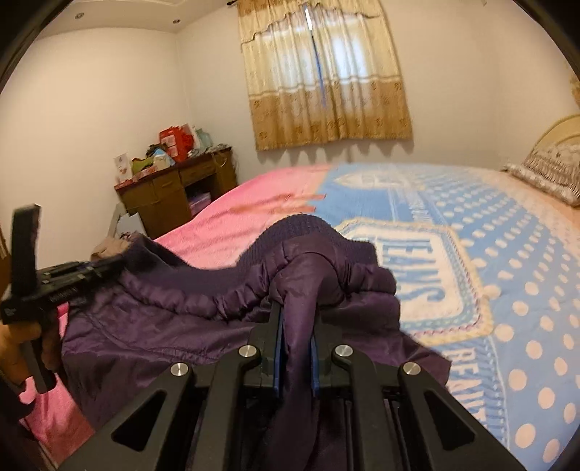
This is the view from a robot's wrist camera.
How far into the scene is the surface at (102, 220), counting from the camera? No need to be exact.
1.3 m
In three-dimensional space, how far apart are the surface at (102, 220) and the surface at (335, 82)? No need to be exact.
2.3 m
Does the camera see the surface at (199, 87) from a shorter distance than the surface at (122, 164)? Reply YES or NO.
NO
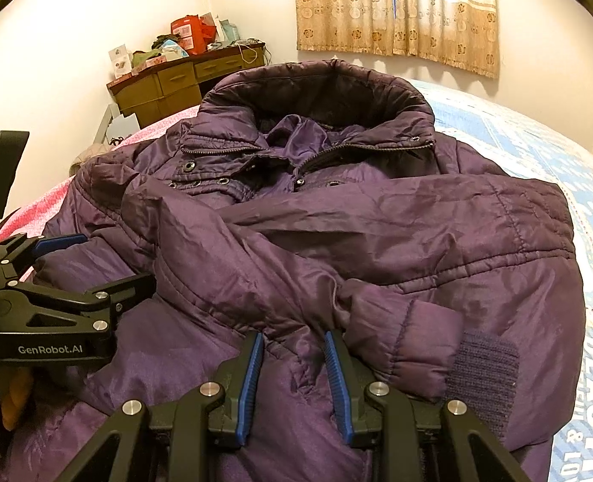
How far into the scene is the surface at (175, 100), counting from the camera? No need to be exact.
1.3 m
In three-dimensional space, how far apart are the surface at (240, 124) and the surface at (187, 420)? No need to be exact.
0.3 m
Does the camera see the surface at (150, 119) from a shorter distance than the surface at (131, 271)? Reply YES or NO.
NO
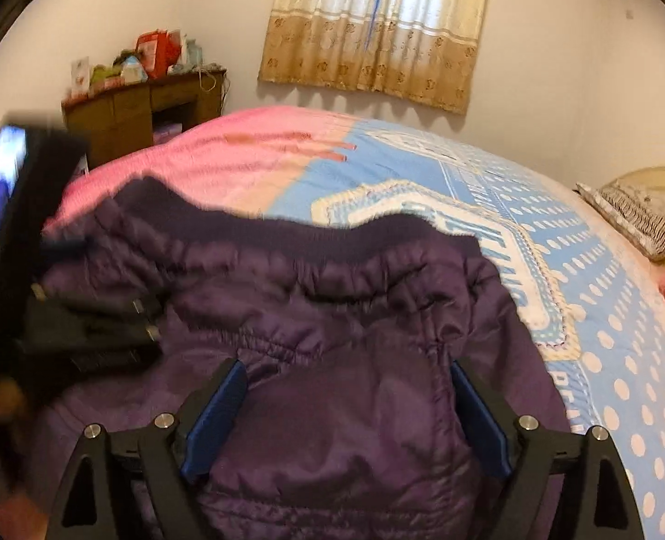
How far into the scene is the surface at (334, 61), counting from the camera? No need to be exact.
1.5 m
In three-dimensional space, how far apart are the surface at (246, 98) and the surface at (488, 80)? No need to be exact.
1.7 m
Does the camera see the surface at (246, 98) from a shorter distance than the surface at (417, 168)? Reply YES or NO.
NO
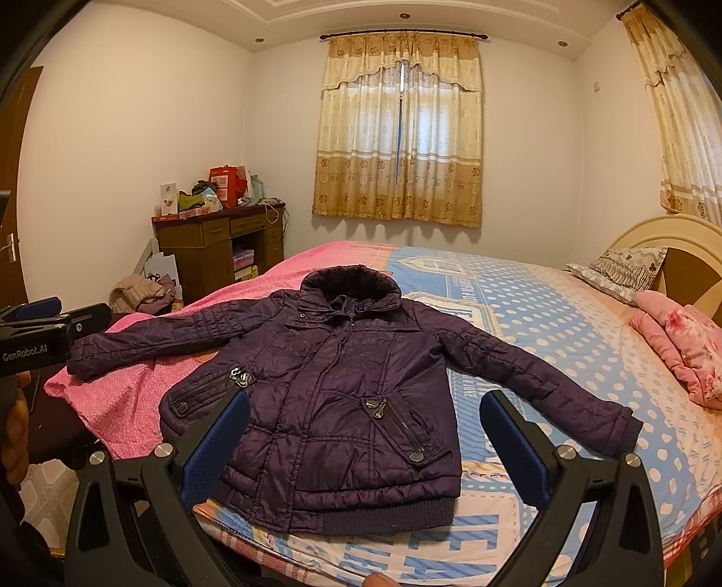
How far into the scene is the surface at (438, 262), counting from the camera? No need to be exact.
1.2 m
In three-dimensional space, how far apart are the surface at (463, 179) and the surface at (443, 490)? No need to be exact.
2.2 m
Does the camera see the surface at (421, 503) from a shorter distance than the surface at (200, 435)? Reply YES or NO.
NO
